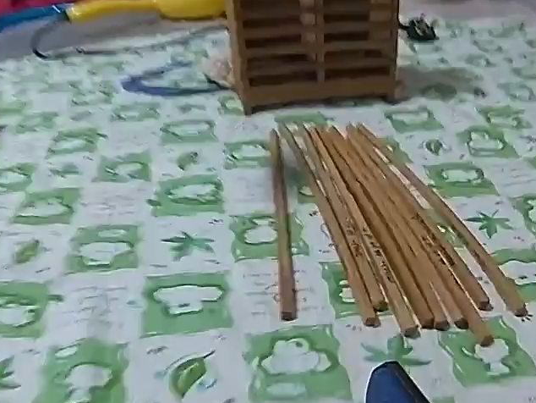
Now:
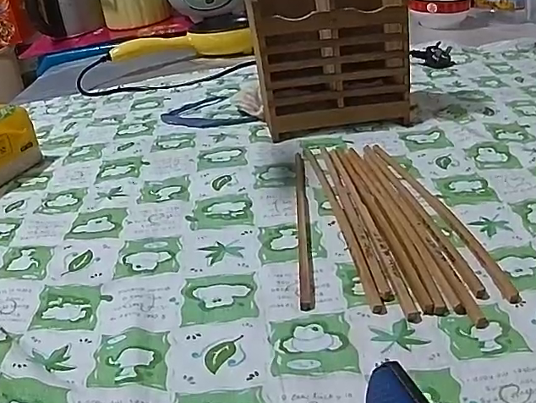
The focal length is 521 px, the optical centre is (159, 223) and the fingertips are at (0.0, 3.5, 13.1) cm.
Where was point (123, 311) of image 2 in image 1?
[75, 316]
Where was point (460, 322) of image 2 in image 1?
[462, 338]
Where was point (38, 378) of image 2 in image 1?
out of view
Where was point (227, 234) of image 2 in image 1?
[195, 223]
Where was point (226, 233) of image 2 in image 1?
[193, 221]
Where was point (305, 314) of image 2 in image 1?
[287, 326]
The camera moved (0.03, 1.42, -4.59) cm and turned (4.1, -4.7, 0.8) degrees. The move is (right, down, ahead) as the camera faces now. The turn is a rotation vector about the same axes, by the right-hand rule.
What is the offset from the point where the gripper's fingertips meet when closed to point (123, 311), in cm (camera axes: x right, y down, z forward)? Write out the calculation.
Match in image 1: (75, 316)
Lens distortion: small
Without the rotation = (75, 316) rotated by (-4.1, 4.7, -0.8) degrees = (119, 355)
Disparity in y = 355 - 311 = 44 px
Pixels from centre = 355 - 223 = 132 px
Depth = (focal length * move down - pixels from centre * move ahead) / disparity = (521 * 1.42 - 132 * (-4.59)) / 44 = (739.82 - (-605.88)) / 44 = 1345.7 / 44 = 30.6 cm
Right of the camera = (x - centre x) * depth / focal length = (123 - 159) * 30.6 / 521 = -2.1 cm
Down from the camera = (y - centre y) * depth / focal length = (311 - 223) * 30.6 / 521 = 5.2 cm
From the fingertips = (right, down, depth) - fingertips = (-2.1, 5.2, 30.6) - (0.0, 3.5, 13.1) = (-2.1, 1.7, 17.5) cm
If I closed now, would that point be between the fingertips? no
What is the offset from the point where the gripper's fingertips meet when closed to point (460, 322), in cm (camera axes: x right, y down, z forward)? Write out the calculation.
Match in image 1: (462, 338)
Lens distortion: significant, but it mostly cancels in the depth
Without the rotation = (462, 338) rotated by (-4.1, 4.7, -0.8) degrees = (531, 380)
Disparity in x = 531 - 460 = 71 px
Pixels from centre = 531 - 159 = 372 px
Depth = (focal length * move right - pixels from centre * move ahead) / disparity = (521 * 0.03 - 372 * (-4.59)) / 71 = (15.63 - (-1707.48)) / 71 = 1723.11 / 71 = 24.3 cm
Right of the camera ≈ 16.1 cm
Down from the camera ≈ 5.3 cm
From the fingertips = (right, down, depth) - fingertips = (16.1, 5.3, 24.3) - (0.0, 3.5, 13.1) = (16.1, 1.8, 11.2) cm
If I closed now, would that point be between the fingertips? no
